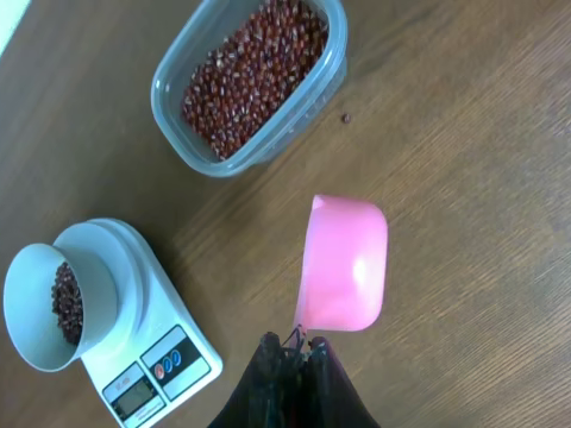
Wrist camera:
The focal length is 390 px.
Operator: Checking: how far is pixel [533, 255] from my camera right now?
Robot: It's roughly 262 mm from the lens.
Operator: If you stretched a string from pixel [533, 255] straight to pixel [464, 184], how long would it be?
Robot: Around 68 mm, point to point.
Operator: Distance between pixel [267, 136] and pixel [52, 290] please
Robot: The distance is about 313 mm.
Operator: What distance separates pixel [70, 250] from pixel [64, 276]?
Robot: Looks like 50 mm.
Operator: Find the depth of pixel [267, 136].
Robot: Maybe 272 mm.
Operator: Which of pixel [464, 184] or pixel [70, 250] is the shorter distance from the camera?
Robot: Pixel [464, 184] is nearer.
